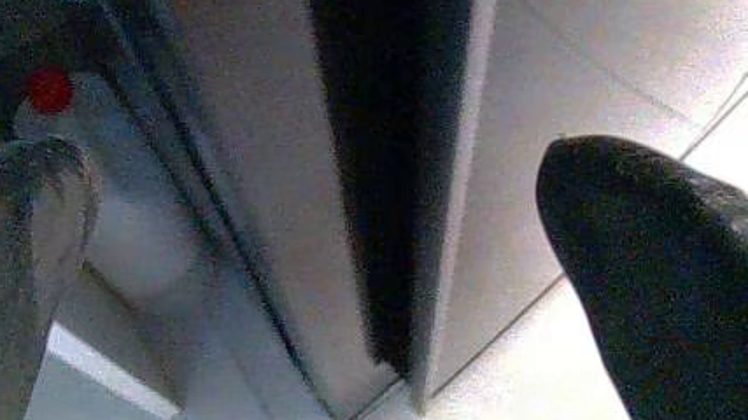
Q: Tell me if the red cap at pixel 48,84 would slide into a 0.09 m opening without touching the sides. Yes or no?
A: Yes.
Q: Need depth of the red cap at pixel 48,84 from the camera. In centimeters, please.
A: 56.0
